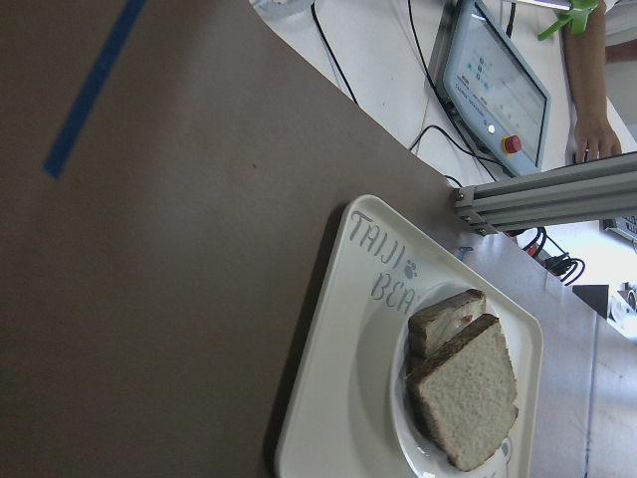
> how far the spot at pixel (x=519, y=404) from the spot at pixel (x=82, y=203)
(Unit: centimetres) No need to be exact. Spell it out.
Fifty-one centimetres.
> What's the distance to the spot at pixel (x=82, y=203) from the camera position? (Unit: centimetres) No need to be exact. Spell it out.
Twenty-eight centimetres.
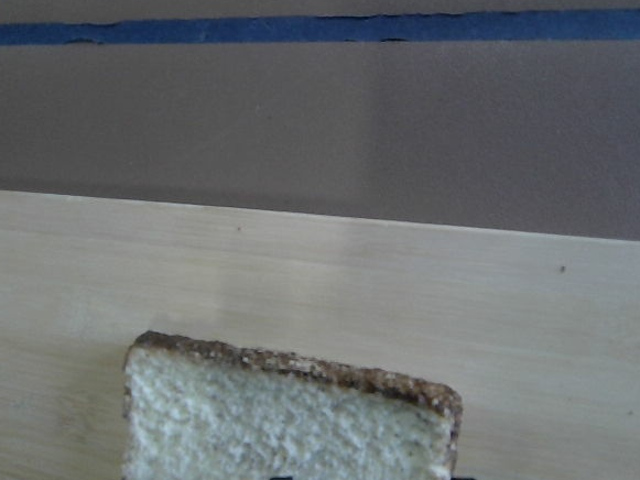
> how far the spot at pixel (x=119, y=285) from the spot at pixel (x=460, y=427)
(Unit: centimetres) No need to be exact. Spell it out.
Thirteen centimetres.
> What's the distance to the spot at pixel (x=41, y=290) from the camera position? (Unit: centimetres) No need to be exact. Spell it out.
Twenty centimetres.
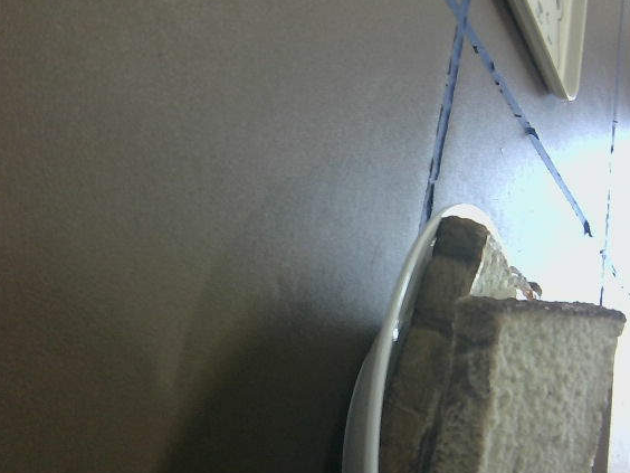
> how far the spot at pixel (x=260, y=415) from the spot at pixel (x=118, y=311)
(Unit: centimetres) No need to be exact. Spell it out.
Six centimetres.
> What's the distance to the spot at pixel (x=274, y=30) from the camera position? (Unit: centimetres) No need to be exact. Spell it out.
Eighteen centimetres.
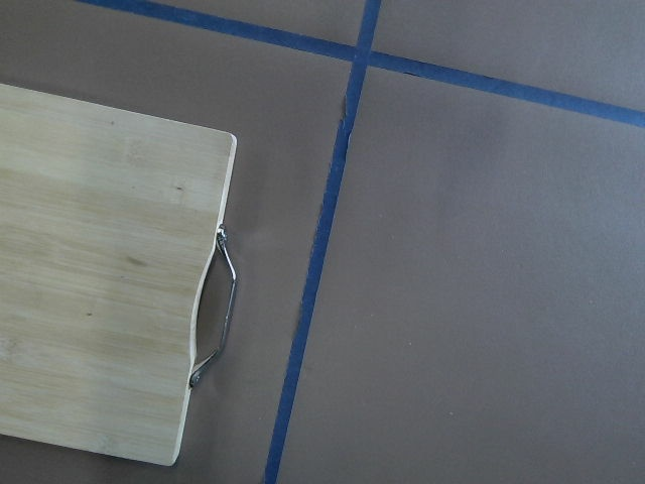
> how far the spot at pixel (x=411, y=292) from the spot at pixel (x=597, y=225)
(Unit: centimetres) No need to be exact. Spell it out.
Fourteen centimetres.
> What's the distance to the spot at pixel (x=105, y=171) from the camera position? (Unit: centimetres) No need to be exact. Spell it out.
Thirty-two centimetres.
